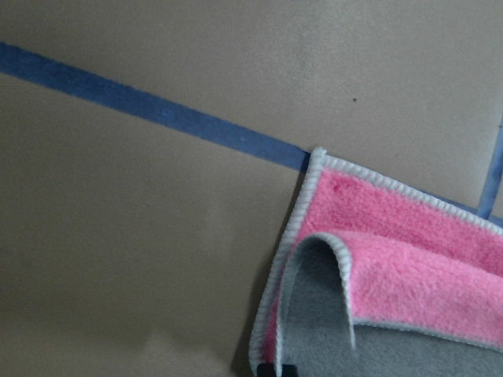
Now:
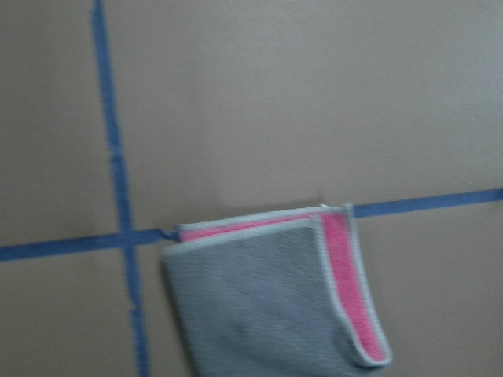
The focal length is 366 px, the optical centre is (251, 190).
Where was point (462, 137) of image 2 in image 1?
out of view
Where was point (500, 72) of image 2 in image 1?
out of view
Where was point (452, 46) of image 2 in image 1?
out of view
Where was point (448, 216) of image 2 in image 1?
out of view
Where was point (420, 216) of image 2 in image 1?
out of view
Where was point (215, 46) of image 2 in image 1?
out of view
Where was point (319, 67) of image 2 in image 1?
out of view
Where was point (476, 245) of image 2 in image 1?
out of view
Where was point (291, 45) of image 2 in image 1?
out of view
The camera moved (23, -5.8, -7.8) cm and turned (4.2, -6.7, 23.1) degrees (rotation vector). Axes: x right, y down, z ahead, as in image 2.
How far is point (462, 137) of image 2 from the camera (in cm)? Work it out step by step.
In image 1: out of view, so can't triangulate
Depth by eye ≈ 30.9 cm
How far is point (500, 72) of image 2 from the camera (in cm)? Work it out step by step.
In image 1: out of view, so can't triangulate
Depth by eye ≈ 32.1 cm
